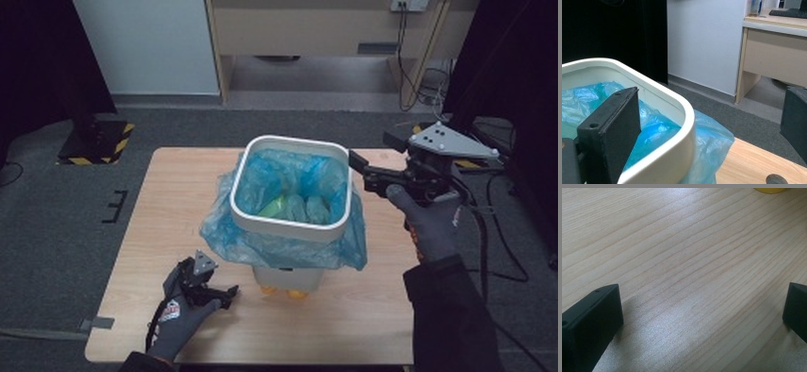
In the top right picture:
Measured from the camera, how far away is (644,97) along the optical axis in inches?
8.13

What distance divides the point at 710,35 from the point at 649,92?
153.7cm

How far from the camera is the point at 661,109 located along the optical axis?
189mm

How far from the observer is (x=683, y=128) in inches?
5.22

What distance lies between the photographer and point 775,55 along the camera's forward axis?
1.416m

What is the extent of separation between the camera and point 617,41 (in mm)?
1622

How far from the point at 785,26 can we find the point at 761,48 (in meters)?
0.231

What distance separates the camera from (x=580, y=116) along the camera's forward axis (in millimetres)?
211

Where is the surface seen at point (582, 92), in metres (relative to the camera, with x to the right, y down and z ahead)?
(-0.112, 0.000, 0.229)

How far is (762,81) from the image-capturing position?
2.093 m

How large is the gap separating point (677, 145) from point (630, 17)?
167.1 centimetres

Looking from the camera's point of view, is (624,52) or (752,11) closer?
(752,11)

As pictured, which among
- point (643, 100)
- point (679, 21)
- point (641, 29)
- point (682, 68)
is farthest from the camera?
point (682, 68)

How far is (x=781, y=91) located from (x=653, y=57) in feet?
4.054

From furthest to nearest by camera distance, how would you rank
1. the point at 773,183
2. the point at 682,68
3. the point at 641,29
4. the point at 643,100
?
the point at 682,68
the point at 641,29
the point at 773,183
the point at 643,100

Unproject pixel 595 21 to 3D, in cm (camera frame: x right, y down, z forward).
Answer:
(-61.8, -49.2, 143.1)

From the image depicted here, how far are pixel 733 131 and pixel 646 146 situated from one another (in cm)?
138.4

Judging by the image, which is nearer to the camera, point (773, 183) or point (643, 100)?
point (643, 100)

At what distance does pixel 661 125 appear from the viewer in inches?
7.06

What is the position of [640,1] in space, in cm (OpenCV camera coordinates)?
(-31.8, -65.9, 148.2)

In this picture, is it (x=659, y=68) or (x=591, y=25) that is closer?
(x=591, y=25)

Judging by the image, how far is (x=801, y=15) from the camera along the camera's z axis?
141.3 cm

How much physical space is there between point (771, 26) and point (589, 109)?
1.375 metres
